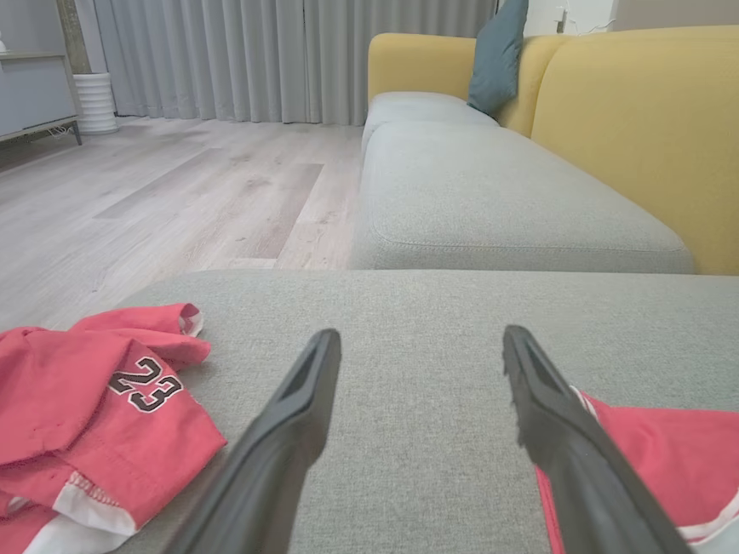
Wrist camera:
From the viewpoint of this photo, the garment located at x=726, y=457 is 187 mm away.
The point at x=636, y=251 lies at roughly 618 mm from the camera.
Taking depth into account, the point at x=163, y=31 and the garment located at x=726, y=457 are 4177 mm apart.
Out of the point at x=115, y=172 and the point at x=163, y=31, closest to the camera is the point at x=115, y=172.
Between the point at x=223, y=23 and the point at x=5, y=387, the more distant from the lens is the point at x=223, y=23.
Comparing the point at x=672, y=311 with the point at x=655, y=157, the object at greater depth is the point at x=655, y=157.
